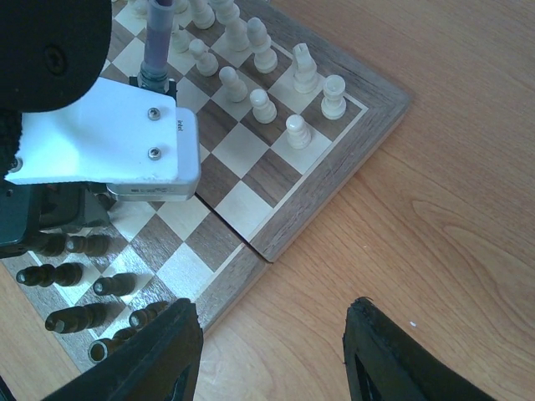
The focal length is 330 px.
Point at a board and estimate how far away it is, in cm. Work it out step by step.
Location: (201, 248)
Endpoints: (79, 366), (312, 33)
Size in pixels = sqrt((312 - 79)^2 + (366 - 33)^2) = 406 px
True size ≈ 28.8 cm
Distance = focal length * true size / size in pixels = 330 * 28.8 / 406 = 23.4 cm
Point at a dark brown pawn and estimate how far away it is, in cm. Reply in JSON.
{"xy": [140, 317], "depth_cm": 19.6}
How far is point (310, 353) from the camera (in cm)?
22.0
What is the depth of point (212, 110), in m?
0.241
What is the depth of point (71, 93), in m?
0.072
